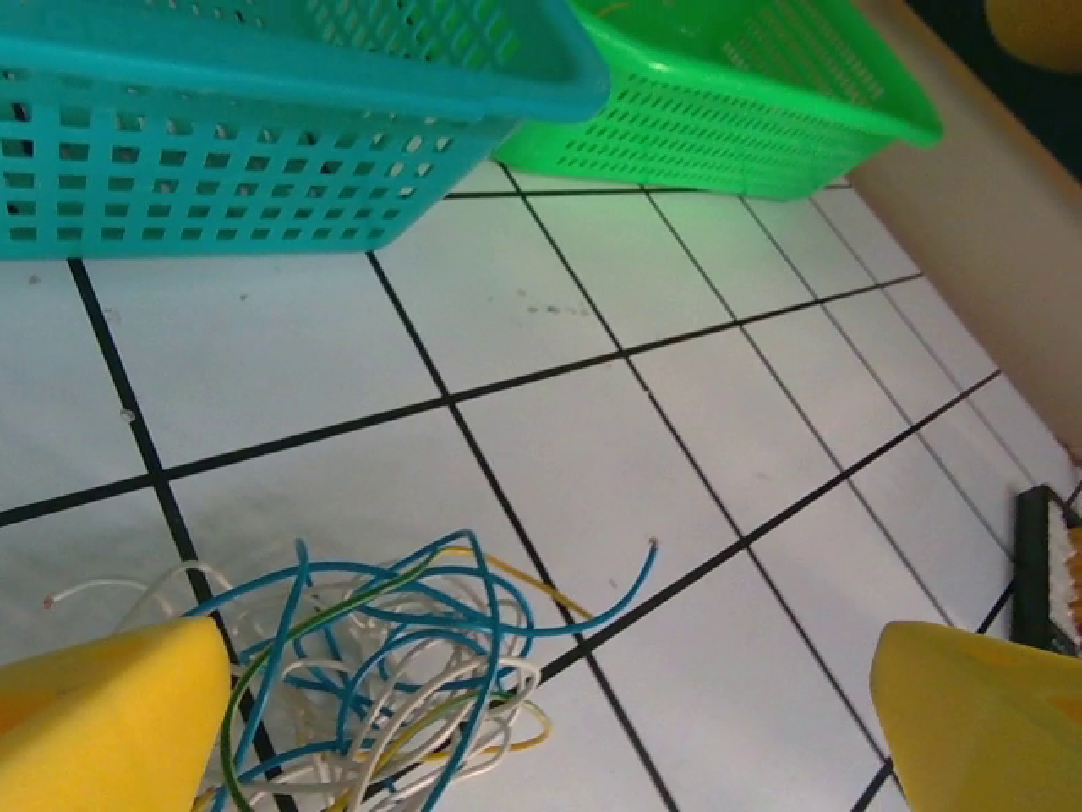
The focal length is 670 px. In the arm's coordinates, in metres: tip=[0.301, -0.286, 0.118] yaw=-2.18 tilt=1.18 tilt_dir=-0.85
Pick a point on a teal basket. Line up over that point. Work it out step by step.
Teal basket: pixel (171, 126)
Spot straight below the gripper: (353, 761)
Offset right in the picture ≈ -0.085 m
Offset up in the picture ≈ 0.125 m
Picture right, in the arm's axes = (cos(yaw), sin(yaw)) = (cos(-2.18), sin(-2.18)) = (-0.572, -0.820)
Picture up, in the arm's axes = (-sin(yaw), cos(yaw)) = (0.820, -0.572)
Move = offset right × picture right + offset up × picture up = -0.085 × (-0.572, -0.820) + 0.125 × (0.820, -0.572) = (0.151, -0.002) m
Target = tip + move = (0.301, -0.286) + (0.151, -0.002) = (0.452, -0.288) m
Distance to move = √(0.151² + (-0.002)²) = 0.151 m
Already lined up (within 0.02 m)? 0.151 ≥ 0.02, so no
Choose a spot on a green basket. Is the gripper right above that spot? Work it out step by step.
Green basket: pixel (749, 97)
Spot straight below the gripper: (353, 761)
Offset right in the picture ≈ 0.111 m
Offset up in the picture ≈ 0.267 m
Picture right, in the arm's axes = (cos(yaw), sin(yaw)) = (cos(-2.18), sin(-2.18)) = (-0.572, -0.820)
Picture up, in the arm's axes = (-sin(yaw), cos(yaw)) = (0.820, -0.572)
Move = offset right × picture right + offset up × picture up = 0.111 × (-0.572, -0.820) + 0.267 × (0.820, -0.572) = (0.155, -0.244) m
Target = tip + move = (0.301, -0.286) + (0.155, -0.244) = (0.456, -0.530) m
Distance to move = √(0.155² + (-0.244)²) = 0.289 m
Lined up (within 0.02 m)? 0.289 ≥ 0.02, so no
